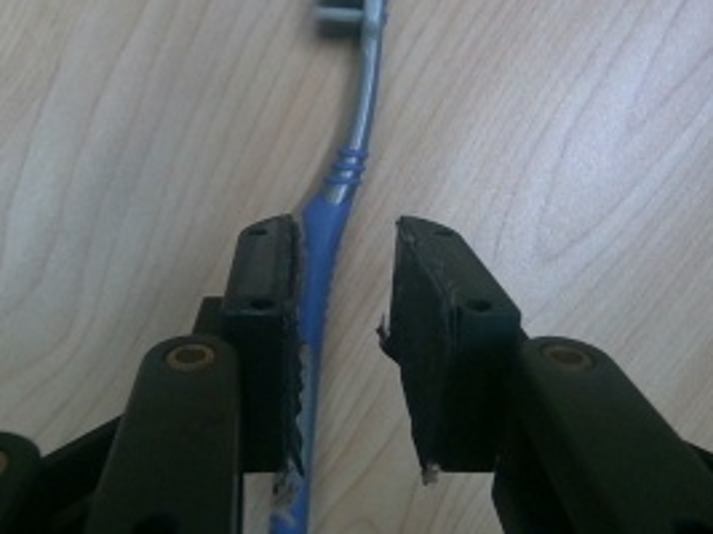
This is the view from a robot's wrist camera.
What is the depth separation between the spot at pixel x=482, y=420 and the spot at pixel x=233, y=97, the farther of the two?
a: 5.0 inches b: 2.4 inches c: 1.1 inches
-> b
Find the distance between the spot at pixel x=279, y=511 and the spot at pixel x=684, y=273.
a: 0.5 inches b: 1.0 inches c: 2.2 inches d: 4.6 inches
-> d
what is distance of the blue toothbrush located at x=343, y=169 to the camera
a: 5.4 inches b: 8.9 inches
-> a
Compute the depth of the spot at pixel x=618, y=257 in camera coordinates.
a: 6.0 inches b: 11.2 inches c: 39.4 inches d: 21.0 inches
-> a
